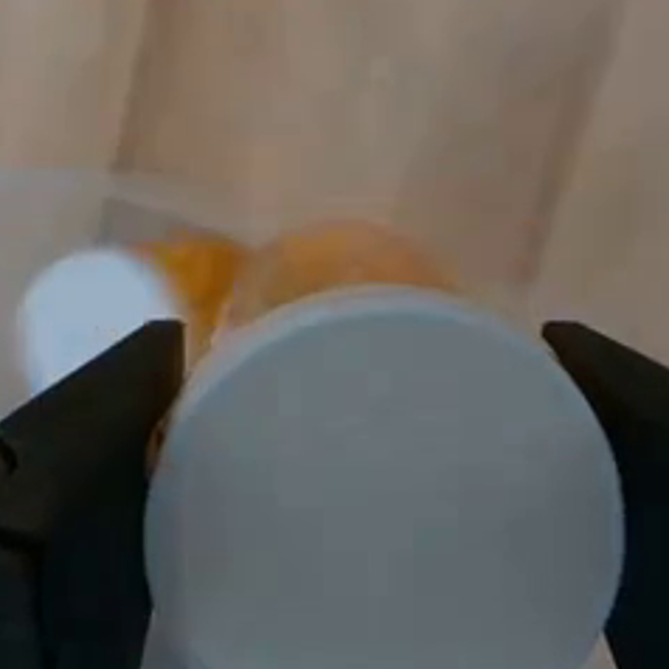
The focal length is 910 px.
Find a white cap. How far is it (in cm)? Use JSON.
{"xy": [386, 496], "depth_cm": 8.1}
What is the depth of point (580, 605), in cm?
8.1
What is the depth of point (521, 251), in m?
0.267
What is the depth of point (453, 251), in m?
0.272
